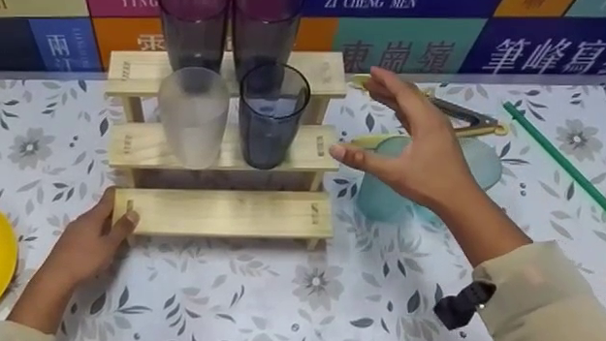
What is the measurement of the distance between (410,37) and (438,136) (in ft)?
1.371

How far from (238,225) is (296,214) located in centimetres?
8.0

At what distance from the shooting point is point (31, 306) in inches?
19.44

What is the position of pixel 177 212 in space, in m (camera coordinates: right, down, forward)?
(-0.167, 0.055, 0.673)

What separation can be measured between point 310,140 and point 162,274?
0.271 meters

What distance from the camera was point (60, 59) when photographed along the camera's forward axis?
2.792 feet

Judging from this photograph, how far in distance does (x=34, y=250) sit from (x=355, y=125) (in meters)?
0.534

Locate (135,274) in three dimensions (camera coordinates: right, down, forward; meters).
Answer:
(-0.229, 0.144, 0.673)

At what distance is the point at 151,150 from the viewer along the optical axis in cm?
64.7

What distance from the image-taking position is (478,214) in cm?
52.7

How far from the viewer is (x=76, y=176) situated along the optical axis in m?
0.737

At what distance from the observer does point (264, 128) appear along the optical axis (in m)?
0.644

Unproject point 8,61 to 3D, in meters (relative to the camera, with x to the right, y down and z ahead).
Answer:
(-0.516, -0.199, 0.841)

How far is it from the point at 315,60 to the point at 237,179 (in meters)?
0.210

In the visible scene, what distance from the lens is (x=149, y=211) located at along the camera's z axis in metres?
0.667

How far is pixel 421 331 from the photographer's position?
0.708 m

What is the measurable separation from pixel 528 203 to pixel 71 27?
0.759 metres

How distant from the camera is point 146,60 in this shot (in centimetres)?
64.6
